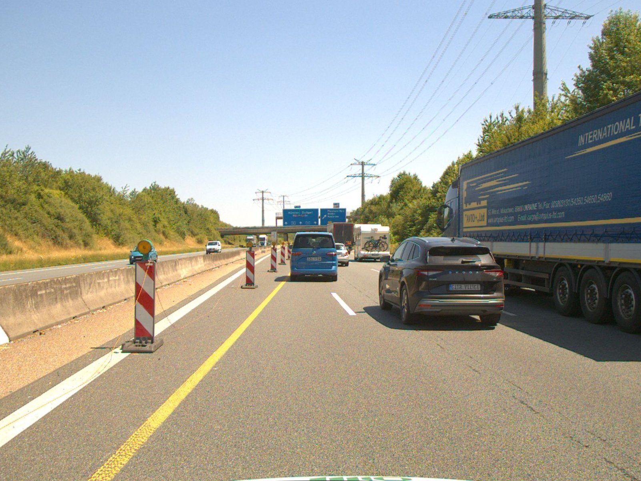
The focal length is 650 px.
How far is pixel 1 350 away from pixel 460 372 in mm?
6423

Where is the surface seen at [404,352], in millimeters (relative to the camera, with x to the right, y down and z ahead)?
(1188, 1511, 9153)

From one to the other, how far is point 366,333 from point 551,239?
19.3ft

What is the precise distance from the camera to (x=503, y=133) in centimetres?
6743

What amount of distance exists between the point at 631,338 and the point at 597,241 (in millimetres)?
2469

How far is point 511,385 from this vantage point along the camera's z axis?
7057 mm

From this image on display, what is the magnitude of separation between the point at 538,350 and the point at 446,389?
3.00 meters

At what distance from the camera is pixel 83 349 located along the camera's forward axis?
9113 mm

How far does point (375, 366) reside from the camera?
808 cm

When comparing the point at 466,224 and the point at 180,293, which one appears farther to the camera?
the point at 466,224

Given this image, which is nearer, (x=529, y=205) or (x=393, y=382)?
(x=393, y=382)

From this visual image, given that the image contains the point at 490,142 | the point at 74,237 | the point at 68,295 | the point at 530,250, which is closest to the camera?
the point at 68,295

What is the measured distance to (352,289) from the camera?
21231 mm

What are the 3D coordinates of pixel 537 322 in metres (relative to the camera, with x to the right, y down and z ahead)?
(4.19, 1.51, 12.48)

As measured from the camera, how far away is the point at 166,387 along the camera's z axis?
6.86 metres

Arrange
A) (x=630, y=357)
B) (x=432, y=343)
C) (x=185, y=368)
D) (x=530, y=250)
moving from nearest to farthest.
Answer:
(x=185, y=368) < (x=630, y=357) < (x=432, y=343) < (x=530, y=250)

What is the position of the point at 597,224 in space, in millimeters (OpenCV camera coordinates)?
(5357, -300, 12456)

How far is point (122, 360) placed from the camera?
28.6ft

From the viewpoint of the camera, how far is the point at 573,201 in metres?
13.5

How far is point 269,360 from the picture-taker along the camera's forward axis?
8439 millimetres

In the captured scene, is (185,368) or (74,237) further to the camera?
(74,237)

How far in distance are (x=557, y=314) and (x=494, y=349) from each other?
17.2 ft

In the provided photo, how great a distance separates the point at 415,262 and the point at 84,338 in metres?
5.88
